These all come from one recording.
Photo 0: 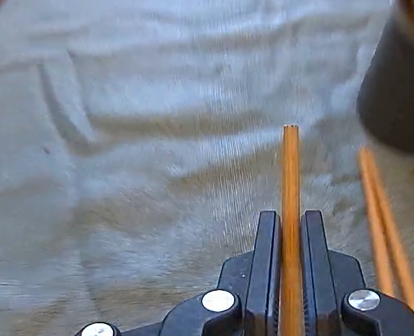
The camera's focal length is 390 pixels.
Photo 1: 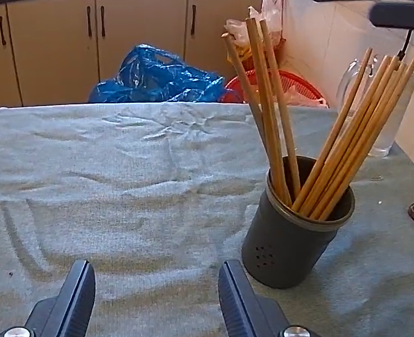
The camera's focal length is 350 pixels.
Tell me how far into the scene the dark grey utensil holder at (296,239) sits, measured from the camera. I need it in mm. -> 269
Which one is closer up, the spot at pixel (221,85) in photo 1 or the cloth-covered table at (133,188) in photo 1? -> cloth-covered table at (133,188) in photo 1
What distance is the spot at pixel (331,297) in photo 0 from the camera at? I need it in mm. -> 75
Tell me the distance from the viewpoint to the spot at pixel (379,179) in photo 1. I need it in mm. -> 477
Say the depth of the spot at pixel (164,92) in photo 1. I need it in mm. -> 805
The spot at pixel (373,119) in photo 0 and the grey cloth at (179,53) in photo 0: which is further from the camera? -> grey cloth at (179,53) in photo 0
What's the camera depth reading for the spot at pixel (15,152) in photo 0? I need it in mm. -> 267
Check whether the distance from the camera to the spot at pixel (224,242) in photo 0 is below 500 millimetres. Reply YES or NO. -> YES.
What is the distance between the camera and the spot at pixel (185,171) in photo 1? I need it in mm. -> 431
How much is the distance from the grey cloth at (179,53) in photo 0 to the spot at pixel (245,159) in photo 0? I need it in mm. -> 114
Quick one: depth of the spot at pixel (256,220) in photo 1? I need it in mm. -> 303
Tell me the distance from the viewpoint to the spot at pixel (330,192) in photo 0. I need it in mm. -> 238
